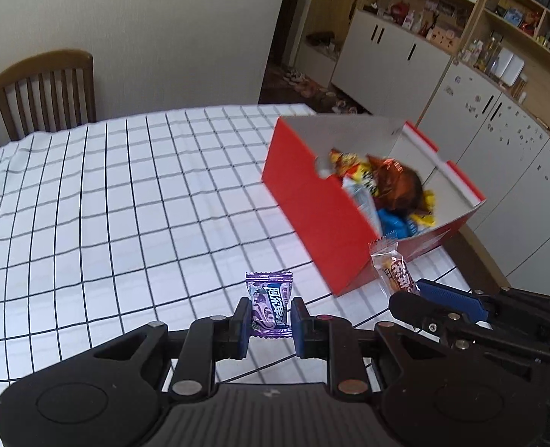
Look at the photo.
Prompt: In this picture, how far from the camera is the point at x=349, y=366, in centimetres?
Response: About 6.7cm

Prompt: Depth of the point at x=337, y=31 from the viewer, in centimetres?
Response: About 245.0cm

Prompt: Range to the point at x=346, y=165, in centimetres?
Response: About 41.1cm

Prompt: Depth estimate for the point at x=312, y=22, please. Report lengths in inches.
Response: About 94.6in

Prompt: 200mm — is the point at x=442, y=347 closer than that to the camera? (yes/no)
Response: Yes

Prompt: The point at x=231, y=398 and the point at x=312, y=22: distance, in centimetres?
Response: About 321.1cm

